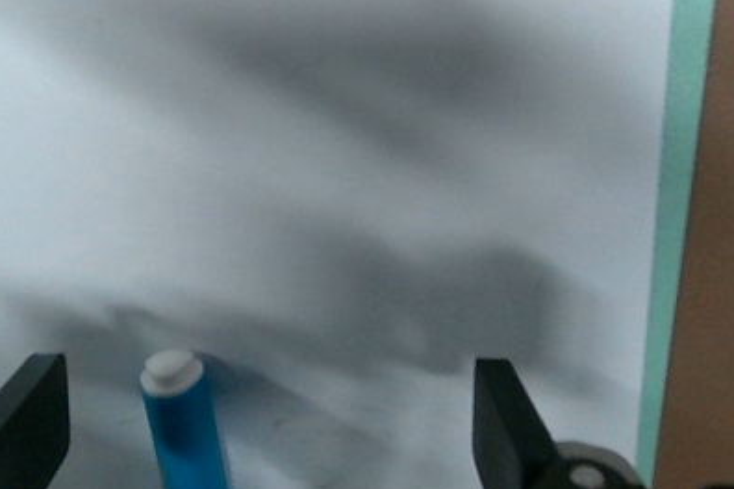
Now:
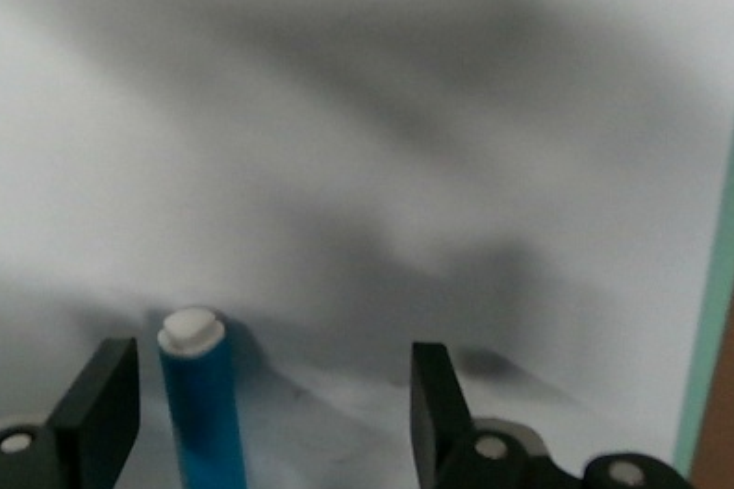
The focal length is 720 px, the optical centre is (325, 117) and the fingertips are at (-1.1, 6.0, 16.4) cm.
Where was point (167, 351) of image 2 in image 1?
[149, 390]
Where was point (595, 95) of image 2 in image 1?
[558, 106]
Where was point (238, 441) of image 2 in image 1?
[221, 462]
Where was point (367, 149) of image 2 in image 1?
[356, 162]
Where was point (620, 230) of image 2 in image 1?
[586, 230]
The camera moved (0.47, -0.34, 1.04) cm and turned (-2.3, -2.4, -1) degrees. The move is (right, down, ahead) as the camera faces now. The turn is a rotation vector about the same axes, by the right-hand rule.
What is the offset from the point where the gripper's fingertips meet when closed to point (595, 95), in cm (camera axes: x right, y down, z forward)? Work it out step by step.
Same point in image 1: (558, 106)
Lens distortion: small
With the camera's turn undone = (558, 106) rotated by (2.3, 2.4, 1) degrees = (593, 81)
Disparity in y = 81 - 95 = -14 px
Pixels from centre = 81 - 117 = -36 px
Depth = (focal length * move down - pixels from centre * move ahead) / disparity = (720 * (-0.34) - (-36) * 1.04) / (-14) = (-244.8 - (-37.44)) / (-14) = -207.36 / (-14) = 14.8 cm
Right of the camera = (x - centre x) * depth / focal length = (595 - 325) * 14.8 / 720 = 5.5 cm
Down from the camera = (y - centre y) * depth / focal length = (95 - 117) * 14.8 / 720 = -0.5 cm
Offset = (right, down, depth) - fingertips = (5.5, -0.5, 14.8) - (-1.1, 6.0, 16.4) = (6.6, -6.5, -1.6) cm
Would the fingertips close on that exact spot? no
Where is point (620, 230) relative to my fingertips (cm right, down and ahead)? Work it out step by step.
Same point in image 1: (586, 230)
Lens distortion: small
With the camera's turn undone = (586, 230) rotated by (2.3, 2.4, 1) degrees = (617, 207)
Disparity in y = 207 - 230 = -23 px
Pixels from centre = 207 - 117 = 90 px
Depth = (focal length * move down - pixels from centre * move ahead) / disparity = (720 * (-0.34) - 90 * 1.04) / (-23) = (-244.8 - 93.6) / (-23) = -338.4 / (-23) = 14.7 cm
Right of the camera = (x - centre x) * depth / focal length = (620 - 325) * 14.7 / 720 = 6.0 cm
Down from the camera = (y - centre y) * depth / focal length = (230 - 117) * 14.7 / 720 = 2.3 cm
Offset = (right, down, depth) - fingertips = (6.0, 2.3, 14.7) - (-1.1, 6.0, 16.4) = (7.1, -3.7, -1.7) cm
Would the fingertips close on that exact spot? no
